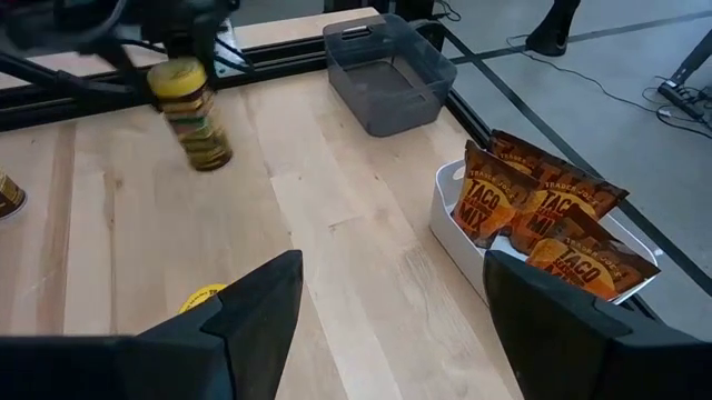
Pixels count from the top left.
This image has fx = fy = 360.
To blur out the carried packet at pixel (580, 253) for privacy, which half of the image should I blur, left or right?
right

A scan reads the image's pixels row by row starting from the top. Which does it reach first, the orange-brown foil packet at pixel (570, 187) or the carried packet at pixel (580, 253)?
the orange-brown foil packet

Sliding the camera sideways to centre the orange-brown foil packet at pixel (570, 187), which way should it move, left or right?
right

